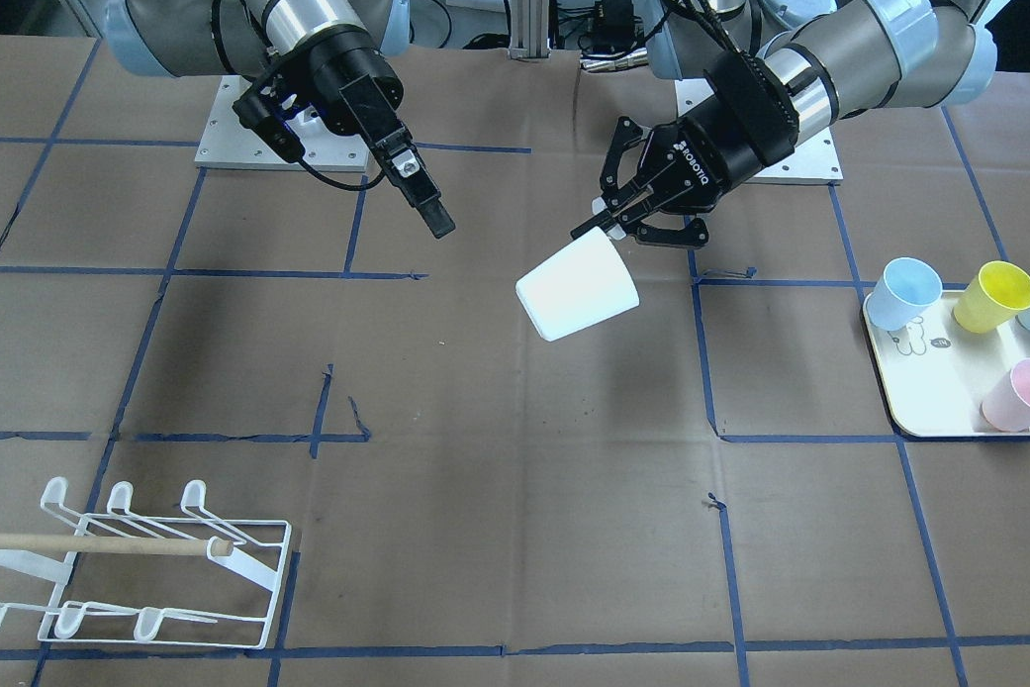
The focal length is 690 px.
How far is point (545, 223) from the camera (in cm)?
102.3
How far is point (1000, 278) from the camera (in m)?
0.94
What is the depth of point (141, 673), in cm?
70.4
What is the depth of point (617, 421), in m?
0.87
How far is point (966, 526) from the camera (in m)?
0.83
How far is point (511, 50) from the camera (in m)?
1.19
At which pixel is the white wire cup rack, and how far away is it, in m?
(234, 599), 0.745 m
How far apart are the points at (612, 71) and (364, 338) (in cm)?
61.1
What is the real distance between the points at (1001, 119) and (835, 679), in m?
0.97
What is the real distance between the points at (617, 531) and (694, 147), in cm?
45.1
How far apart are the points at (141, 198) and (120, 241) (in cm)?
7.5
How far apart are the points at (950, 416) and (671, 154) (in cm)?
58.6
